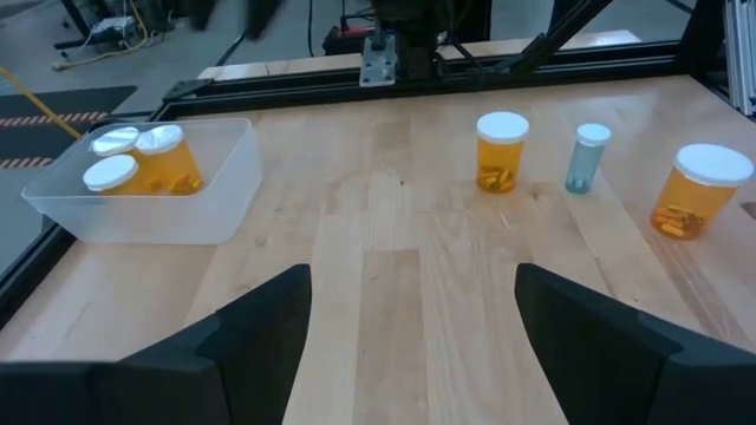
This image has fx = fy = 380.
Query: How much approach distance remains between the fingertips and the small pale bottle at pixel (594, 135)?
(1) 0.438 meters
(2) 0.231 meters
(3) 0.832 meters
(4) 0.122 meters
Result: (2)
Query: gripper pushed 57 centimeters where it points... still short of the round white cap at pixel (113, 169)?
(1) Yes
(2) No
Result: (2)
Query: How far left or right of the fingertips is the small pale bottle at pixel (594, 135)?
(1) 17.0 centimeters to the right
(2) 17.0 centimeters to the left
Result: (1)
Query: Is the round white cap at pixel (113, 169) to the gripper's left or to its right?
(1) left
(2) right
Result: (1)
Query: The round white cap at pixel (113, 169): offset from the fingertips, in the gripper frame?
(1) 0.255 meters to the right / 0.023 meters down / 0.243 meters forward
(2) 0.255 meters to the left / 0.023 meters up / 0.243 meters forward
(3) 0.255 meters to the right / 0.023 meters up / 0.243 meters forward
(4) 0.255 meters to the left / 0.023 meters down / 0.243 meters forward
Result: (4)
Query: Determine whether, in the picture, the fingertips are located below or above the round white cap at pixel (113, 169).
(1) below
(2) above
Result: (1)
